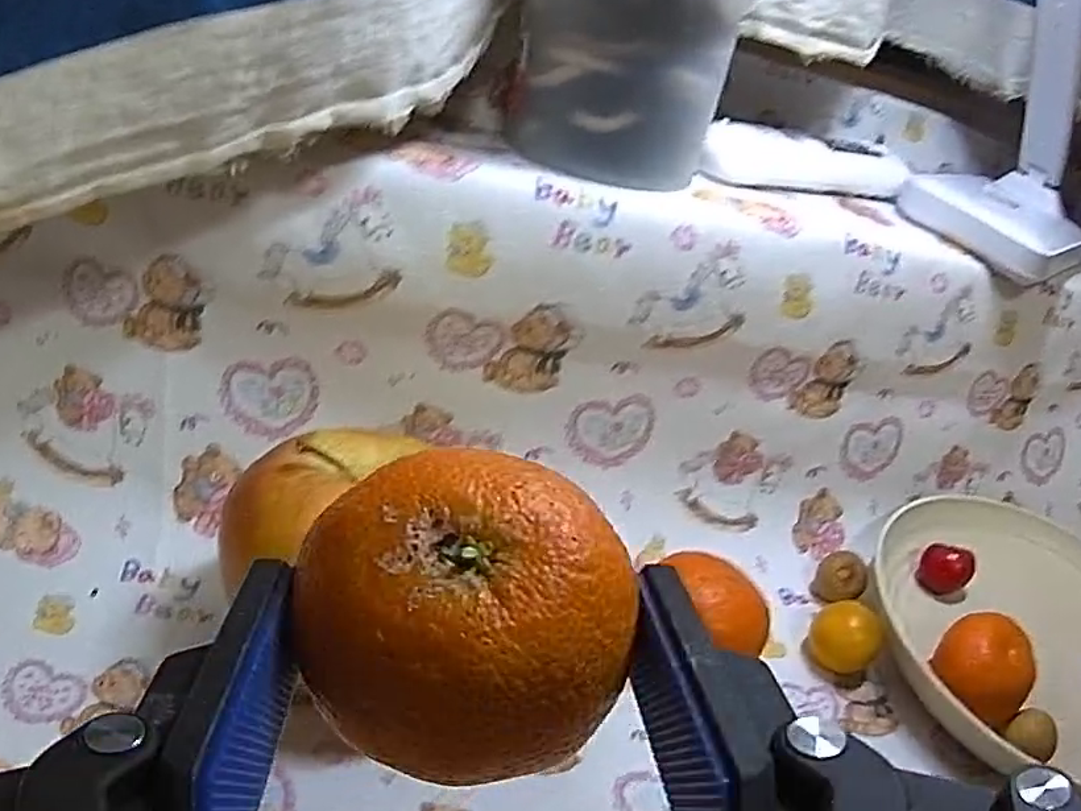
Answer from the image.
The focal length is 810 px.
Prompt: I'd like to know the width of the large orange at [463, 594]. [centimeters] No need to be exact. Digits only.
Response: 4

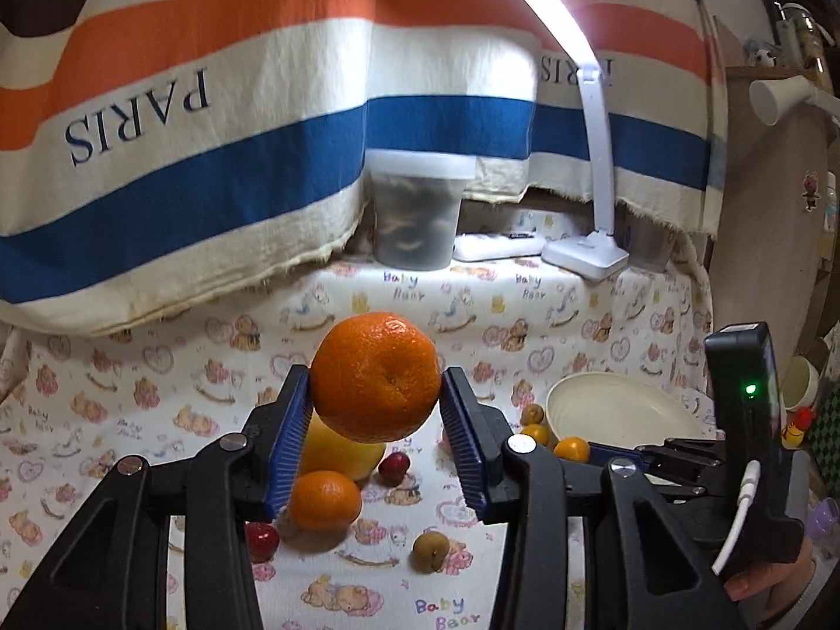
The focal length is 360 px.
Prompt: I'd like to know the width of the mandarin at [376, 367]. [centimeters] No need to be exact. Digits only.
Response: 4

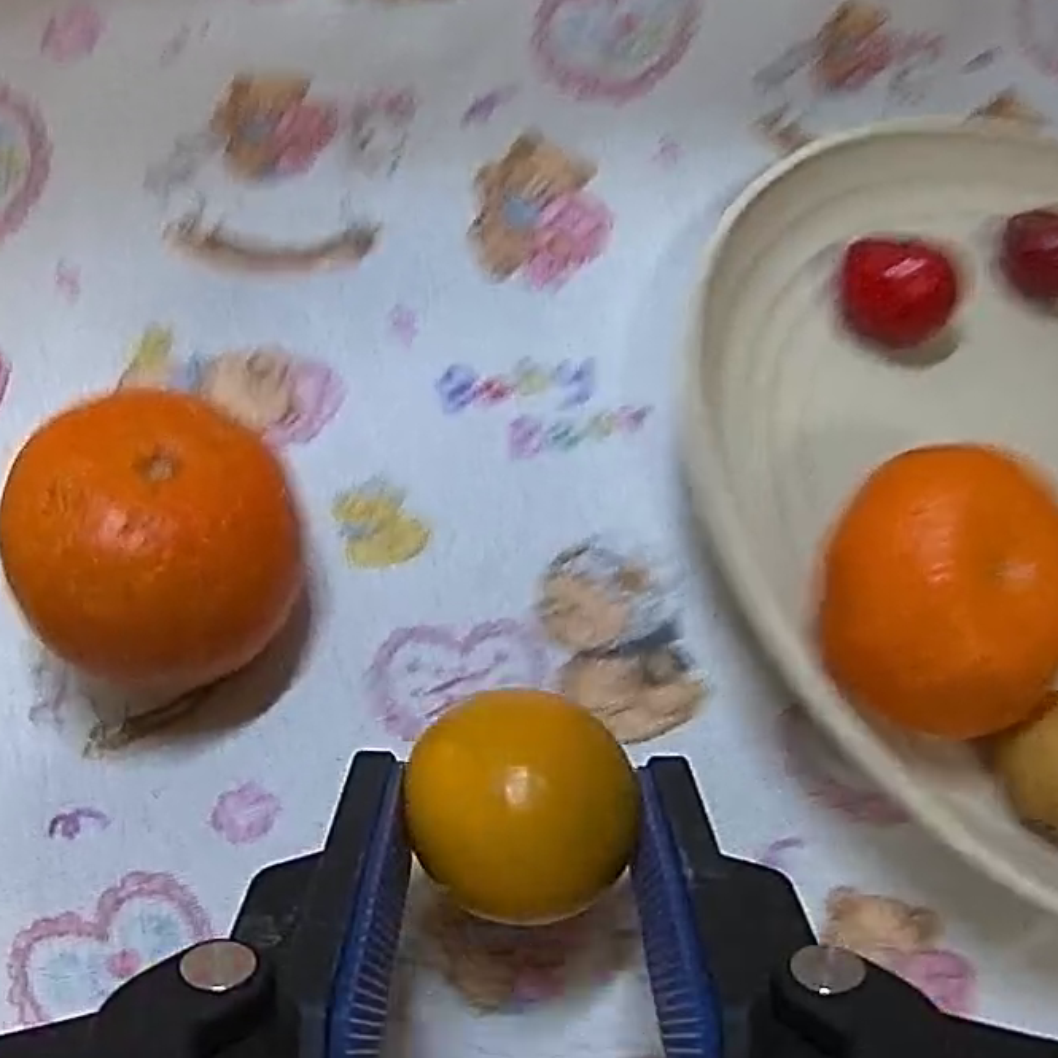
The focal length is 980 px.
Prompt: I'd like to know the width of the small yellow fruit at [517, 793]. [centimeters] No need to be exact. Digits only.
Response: 3

